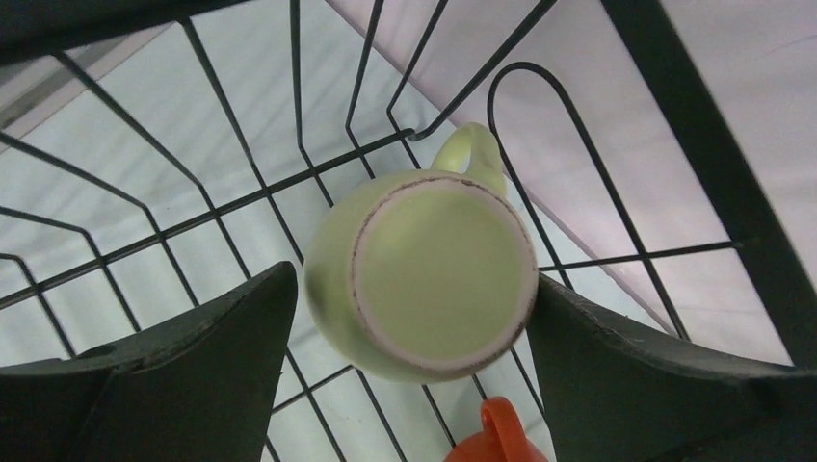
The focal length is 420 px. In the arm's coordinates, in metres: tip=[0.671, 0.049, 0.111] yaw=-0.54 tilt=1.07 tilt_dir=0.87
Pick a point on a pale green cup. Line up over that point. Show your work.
Pale green cup: pixel (421, 271)
Where the gripper would land: (406, 282)
Offset right in the image ~ -0.007 m, ignoring height (the point only appears right of the landing spot because of the viewpoint)
Offset up in the image ~ 0.000 m
Image right, in the arm's axes = (cos(yaw), sin(yaw)) = (cos(-0.54), sin(-0.54)) = (0.858, -0.514)
Image up, in the arm's axes = (-sin(yaw), cos(yaw)) = (0.514, 0.858)
Move = offset right * image right + offset up * image up = -0.007 * (0.858, -0.514) + 0.000 * (0.514, 0.858) = (-0.006, 0.004) m
New position = tip + move = (0.671, 0.049) + (-0.006, 0.004) = (0.665, 0.053) m
Distance to move = sqrt((-0.006)**2 + 0.004**2) = 0.007 m
Already lined up (within 0.02 m)? 0.007 < 0.02, so yes
